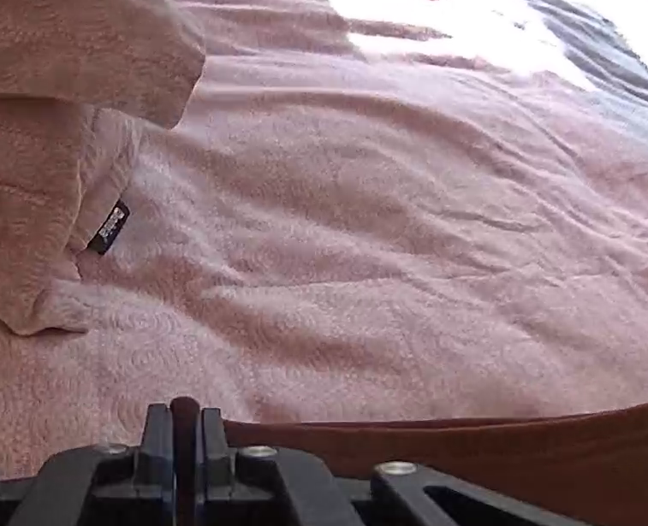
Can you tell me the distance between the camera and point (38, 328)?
0.232 metres

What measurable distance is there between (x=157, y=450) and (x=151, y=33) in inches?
7.19

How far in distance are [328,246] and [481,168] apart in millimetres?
147

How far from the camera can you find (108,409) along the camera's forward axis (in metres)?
0.218

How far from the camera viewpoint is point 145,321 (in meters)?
0.261

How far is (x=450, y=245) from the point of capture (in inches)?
13.23

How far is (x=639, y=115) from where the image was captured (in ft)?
1.839

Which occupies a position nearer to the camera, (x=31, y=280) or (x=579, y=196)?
(x=31, y=280)

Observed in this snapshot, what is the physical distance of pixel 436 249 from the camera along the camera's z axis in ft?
1.097

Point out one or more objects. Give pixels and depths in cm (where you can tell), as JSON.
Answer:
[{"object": "pink bedspread", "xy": [377, 201], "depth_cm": 35.3}, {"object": "brown garment", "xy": [590, 476]}]

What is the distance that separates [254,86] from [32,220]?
217 millimetres

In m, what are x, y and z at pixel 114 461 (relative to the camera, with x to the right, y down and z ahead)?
(-0.034, 0.033, 0.097)

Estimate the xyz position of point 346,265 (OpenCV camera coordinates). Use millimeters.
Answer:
(11, 1, 314)

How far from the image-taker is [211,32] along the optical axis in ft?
1.663

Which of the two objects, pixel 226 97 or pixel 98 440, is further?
pixel 226 97

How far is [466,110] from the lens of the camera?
0.453m

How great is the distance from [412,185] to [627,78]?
46.2 cm
